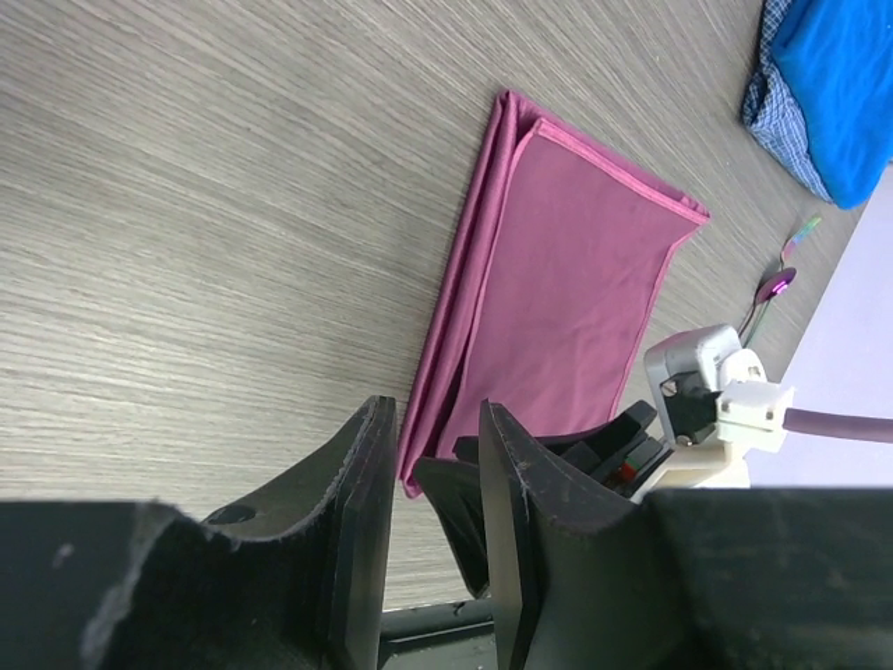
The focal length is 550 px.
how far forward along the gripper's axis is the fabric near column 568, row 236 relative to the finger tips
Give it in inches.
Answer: Roughly 8.5 in
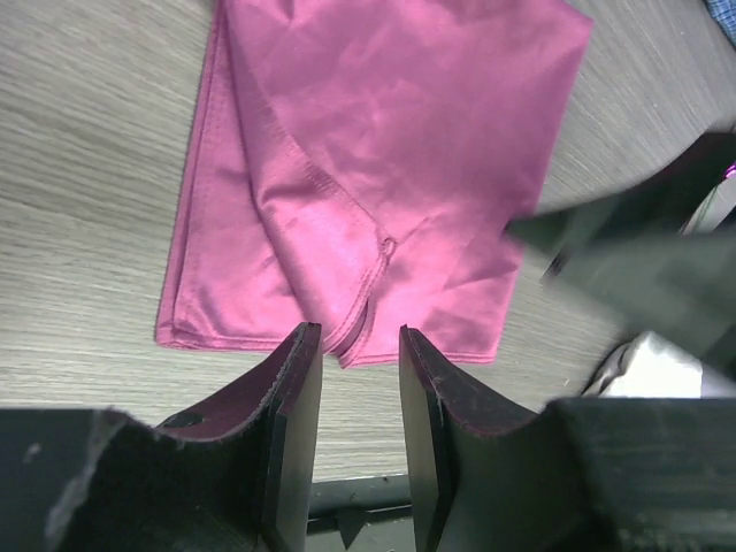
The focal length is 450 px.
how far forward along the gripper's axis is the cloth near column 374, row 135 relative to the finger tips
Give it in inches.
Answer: Roughly 5.3 in
